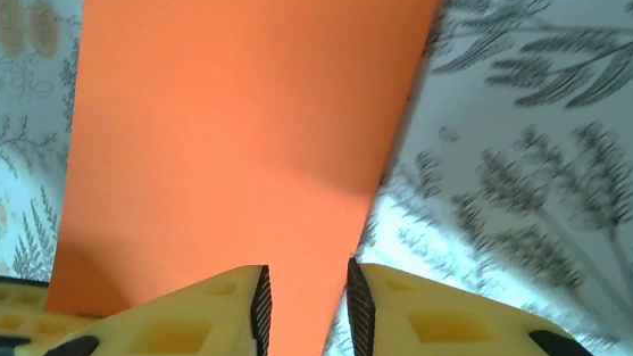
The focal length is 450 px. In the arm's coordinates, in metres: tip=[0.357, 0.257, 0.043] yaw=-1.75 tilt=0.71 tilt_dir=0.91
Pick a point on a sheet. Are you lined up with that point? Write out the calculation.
Sheet: pixel (257, 69)
Going straight down, the gripper lands at: (378, 237)
Gap right in the picture ≈ -0.029 m
Gap up in the picture ≈ 0.043 m
Picture right, in the arm's axes = (cos(yaw), sin(yaw)) = (cos(-1.75), sin(-1.75)) = (-0.178, -0.984)
Picture up, in the arm's axes = (-sin(yaw), cos(yaw)) = (0.984, -0.178)
Move = gap right × picture right + gap up × picture up = -0.029 × (-0.178, -0.984) + 0.043 × (0.984, -0.178) = (0.047, 0.021) m
Goal = tip + move = (0.357, 0.257) + (0.047, 0.021) = (0.404, 0.278) m
Length of the move = √(0.047² + 0.021²) = 0.051 m
Lined up (within 0.02 m)? 0.051 ≥ 0.02, so no
